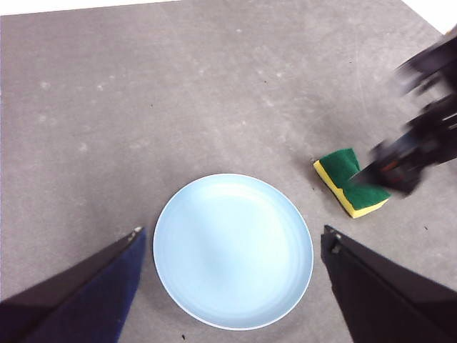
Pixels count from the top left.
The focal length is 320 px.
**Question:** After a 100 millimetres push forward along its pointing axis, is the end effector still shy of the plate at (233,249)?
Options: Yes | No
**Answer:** Yes

